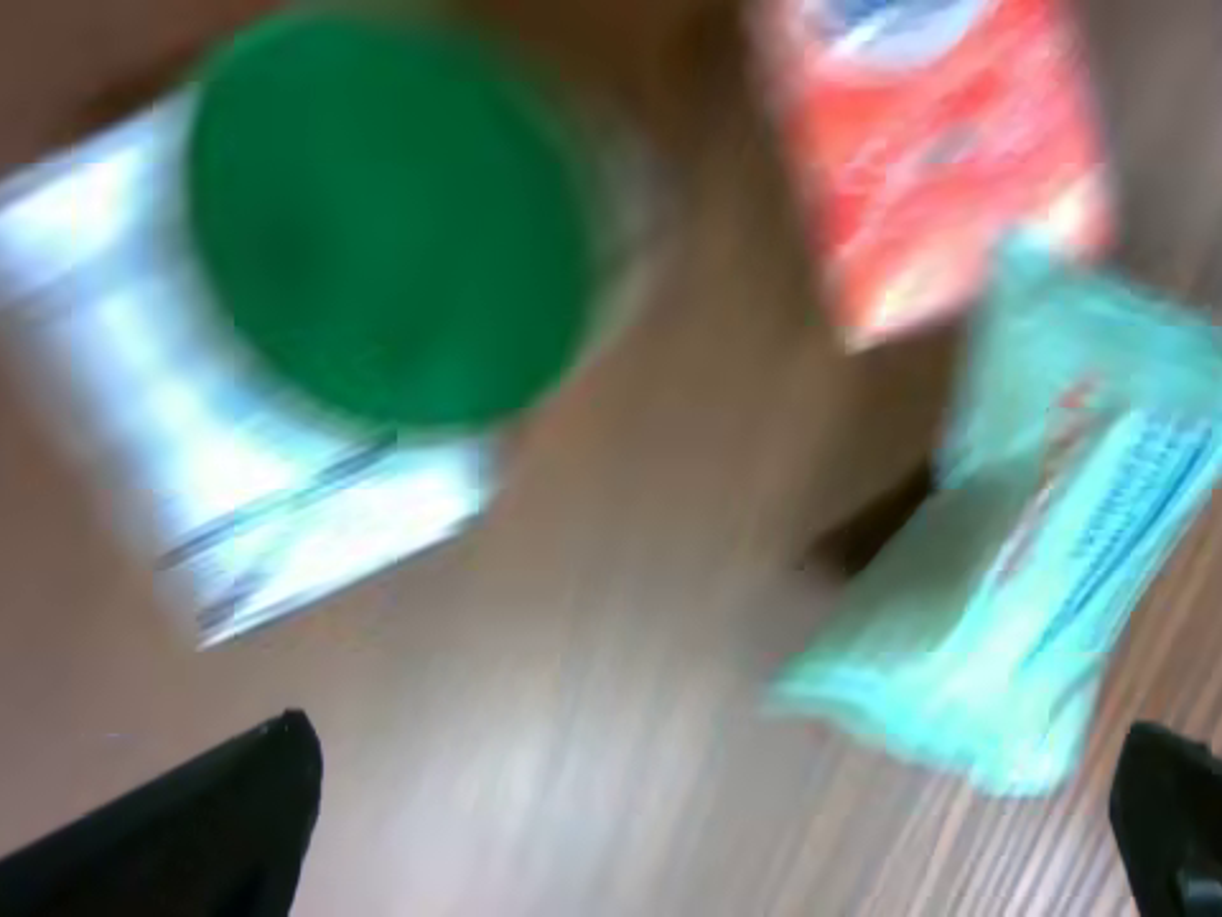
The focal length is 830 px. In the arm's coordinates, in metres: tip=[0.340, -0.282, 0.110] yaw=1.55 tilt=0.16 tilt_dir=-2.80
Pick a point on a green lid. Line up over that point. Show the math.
Green lid: pixel (385, 182)
Spot straight below the gripper: (745, 463)
Gap right in the picture ≈ -0.053 m
Gap up in the picture ≈ 0.064 m
Picture right, in the arm's axes = (cos(yaw), sin(yaw)) = (cos(1.55), sin(1.55)) = (0.021, 1.000)
Picture up, in the arm's axes = (-sin(yaw), cos(yaw)) = (-1.000, 0.021)
Move = gap right × picture right + gap up × picture up = -0.053 × (0.021, 1.000) + 0.064 × (-1.000, 0.021) = (-0.065, -0.052) m
Target = tip + move = (0.340, -0.282) + (-0.065, -0.052) = (0.275, -0.334) m
Distance to move = √((-0.065)² + (-0.052)²) = 0.083 m
Lined up already (within 0.02 m)? 0.083 ≥ 0.02, so no
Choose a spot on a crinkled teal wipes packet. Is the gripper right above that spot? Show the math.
Crinkled teal wipes packet: pixel (1121, 403)
Spot straight below the gripper: (745, 463)
Gap right in the picture ≈ 0.076 m
Gap up in the picture ≈ 0.025 m
Picture right, in the arm's axes = (cos(yaw), sin(yaw)) = (cos(1.55), sin(1.55)) = (0.021, 1.000)
Picture up, in the arm's axes = (-sin(yaw), cos(yaw)) = (-1.000, 0.021)
Move = gap right × picture right + gap up × picture up = 0.076 × (0.021, 1.000) + 0.025 × (-1.000, 0.021) = (-0.023, 0.077) m
Target = tip + move = (0.340, -0.282) + (-0.023, 0.077) = (0.317, -0.205) m
Distance to move = √((-0.023)² + 0.077²) = 0.080 m
Lined up (within 0.02 m)? 0.080 ≥ 0.02, so no
